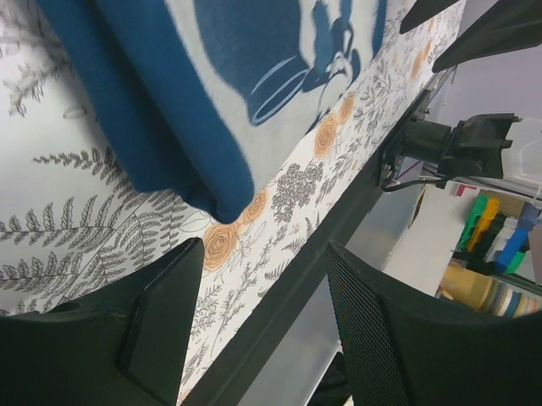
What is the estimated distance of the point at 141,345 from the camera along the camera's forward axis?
0.263 feet

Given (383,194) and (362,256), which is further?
(362,256)

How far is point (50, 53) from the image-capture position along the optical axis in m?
0.109

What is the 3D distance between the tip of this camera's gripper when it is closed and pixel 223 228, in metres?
0.082

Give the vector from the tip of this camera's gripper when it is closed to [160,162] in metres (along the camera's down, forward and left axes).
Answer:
(-0.036, -0.014, 0.041)

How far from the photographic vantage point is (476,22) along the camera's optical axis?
227 millimetres

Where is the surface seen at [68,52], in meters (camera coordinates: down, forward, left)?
(-0.048, 0.104, 0.062)

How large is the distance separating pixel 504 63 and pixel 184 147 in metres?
0.763

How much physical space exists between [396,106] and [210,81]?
402 mm

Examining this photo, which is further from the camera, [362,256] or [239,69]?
[362,256]

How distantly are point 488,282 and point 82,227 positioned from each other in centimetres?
302.5

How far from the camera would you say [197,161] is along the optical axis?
13.0 cm

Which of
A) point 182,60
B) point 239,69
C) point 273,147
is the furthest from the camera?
point 273,147

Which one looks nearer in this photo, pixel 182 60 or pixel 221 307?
pixel 182 60

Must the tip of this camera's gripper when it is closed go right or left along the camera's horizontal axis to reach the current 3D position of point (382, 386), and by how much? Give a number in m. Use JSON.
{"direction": "right", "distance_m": 0.029}

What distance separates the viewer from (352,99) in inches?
12.84

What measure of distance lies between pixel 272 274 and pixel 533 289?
3.156 metres

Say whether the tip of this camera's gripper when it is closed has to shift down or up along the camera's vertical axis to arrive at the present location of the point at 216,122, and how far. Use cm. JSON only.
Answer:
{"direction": "up", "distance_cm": 5.0}

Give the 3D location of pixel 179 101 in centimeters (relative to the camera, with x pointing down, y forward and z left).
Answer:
(-3.7, 11.7, 3.0)

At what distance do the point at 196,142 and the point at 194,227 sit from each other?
0.283ft

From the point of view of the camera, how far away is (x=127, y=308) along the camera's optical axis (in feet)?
0.244

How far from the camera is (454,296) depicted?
8.263 feet

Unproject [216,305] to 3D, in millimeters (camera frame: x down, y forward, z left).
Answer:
(77, 257, 37)

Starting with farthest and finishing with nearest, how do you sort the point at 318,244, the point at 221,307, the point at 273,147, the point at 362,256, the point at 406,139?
1. the point at 362,256
2. the point at 406,139
3. the point at 318,244
4. the point at 221,307
5. the point at 273,147

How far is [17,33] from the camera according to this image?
0.100m

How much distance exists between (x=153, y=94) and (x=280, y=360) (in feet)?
1.387

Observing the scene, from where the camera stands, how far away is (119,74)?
11.1 centimetres
